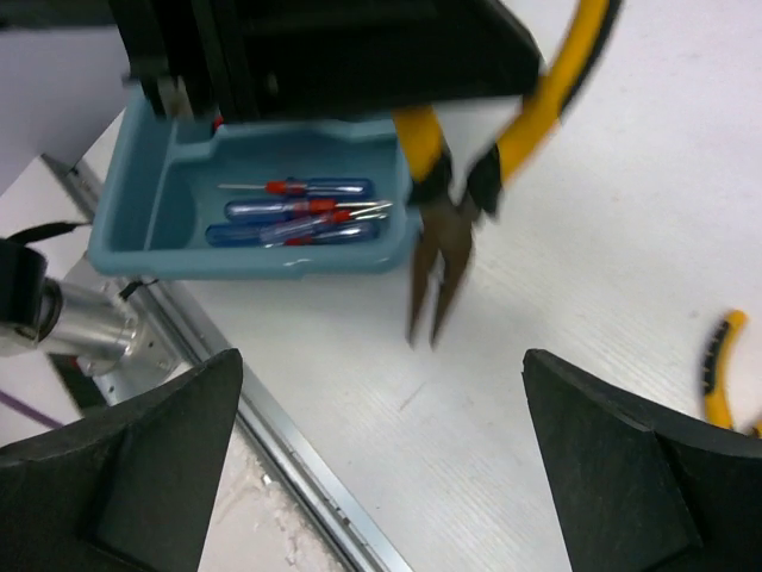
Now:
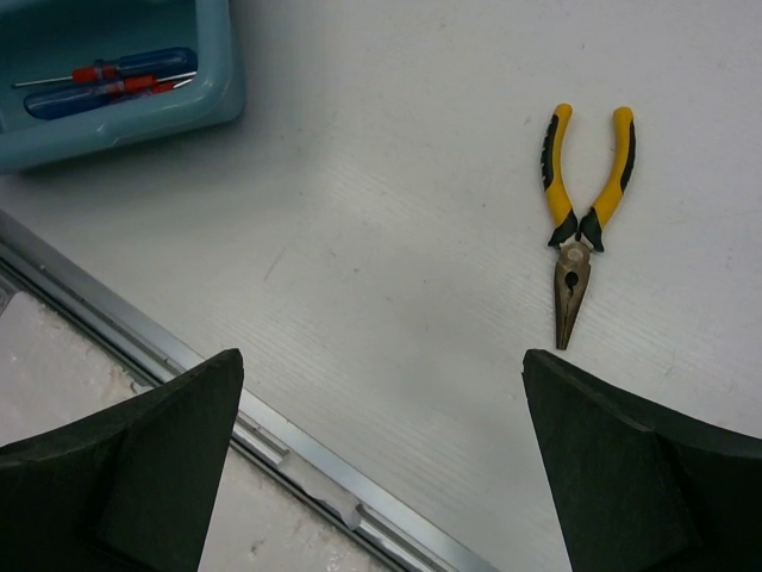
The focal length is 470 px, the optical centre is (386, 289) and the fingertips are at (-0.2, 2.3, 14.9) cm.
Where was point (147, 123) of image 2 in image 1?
[334, 268]
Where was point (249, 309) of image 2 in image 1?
[380, 433]
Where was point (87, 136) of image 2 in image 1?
[279, 268]
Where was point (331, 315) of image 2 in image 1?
[459, 462]
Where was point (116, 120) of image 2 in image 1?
[307, 260]
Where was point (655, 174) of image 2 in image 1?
out of view
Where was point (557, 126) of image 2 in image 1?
[727, 333]
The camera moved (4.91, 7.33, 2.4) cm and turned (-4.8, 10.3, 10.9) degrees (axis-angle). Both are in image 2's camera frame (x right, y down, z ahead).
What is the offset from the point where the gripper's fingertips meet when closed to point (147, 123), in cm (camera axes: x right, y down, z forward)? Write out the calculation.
In image 1: (334, 268)
Lens distortion: small
Without the rotation = (334, 268) rotated by (4.8, -10.3, -10.9) degrees = (239, 246)
Parallax in y = 246 − 123 = 123 px
Pixels from centre = 246 − 289 = -43 px
Depth = (focal length × move down − pixels from centre × move ahead) ÷ parallax = (470 × 7.33 − (-43) × 2.4) ÷ 123 = (3445.1 − (-103.2)) ÷ 123 = 3548.3 ÷ 123 = 28.8 cm
Right of the camera ≈ -14.8 cm
Down from the camera ≈ -10.3 cm
Offset = (right, down, depth) − fingertips = (-14.8, -10.3, 28.8) − (-0.2, 2.3, 14.9) = (-14.6, -12.6, 13.9) cm
Is that point where the fingertips would close? no
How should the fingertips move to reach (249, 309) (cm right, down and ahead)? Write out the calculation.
In image 1: (380, 433)
Lens distortion: small
Without the rotation = (380, 433) rotated by (4.8, -10.3, -10.9) degrees = (320, 399)
Parallax in y = 399 − 309 = 90 px
Pixels from centre = 399 − 289 = 110 px
Depth = (focal length × move down − pixels from centre × move ahead) ÷ parallax = (470 × 7.33 − 110 × 2.4) ÷ 90 = (3445.1 − 264) ÷ 90 = 3181.1 ÷ 90 = 35.3 cm
Right of the camera = (x − centre x) × depth ÷ focal length = (249 − 386) × 35.3 ÷ 470 = -10.3 cm
Down from the camera = (y − centre y) × depth ÷ focal length = (309 − 289) × 35.3 ÷ 470 = 1.5 cm
Offset = (right, down, depth) − fingertips = (-10.3, 1.5, 35.3) − (-0.2, 2.3, 14.9) = (-10.1, -0.8, 20.4) cm
Is that point where the fingertips would close? no
